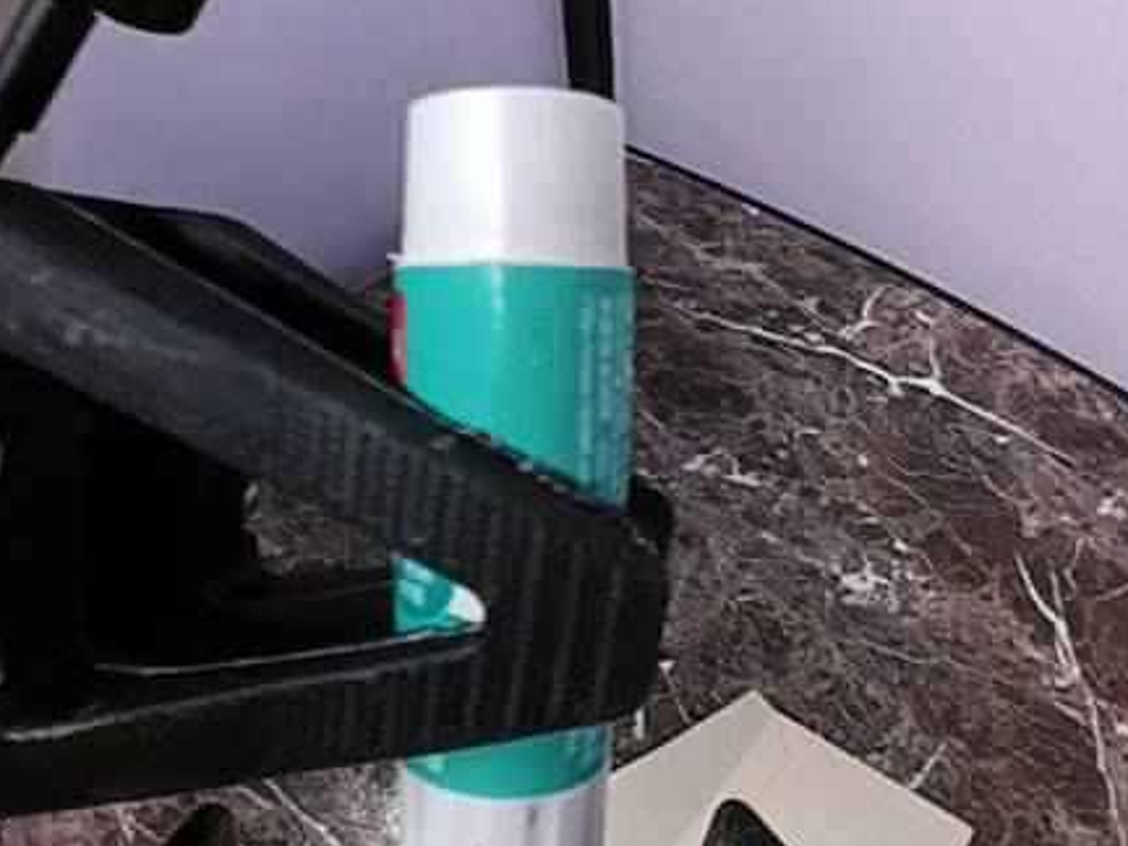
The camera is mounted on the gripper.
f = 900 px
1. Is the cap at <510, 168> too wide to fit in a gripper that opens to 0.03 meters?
No
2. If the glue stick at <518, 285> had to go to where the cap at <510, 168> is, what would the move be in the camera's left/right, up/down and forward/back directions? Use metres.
Left 0.001 meters, up 0.010 meters and back 0.000 meters
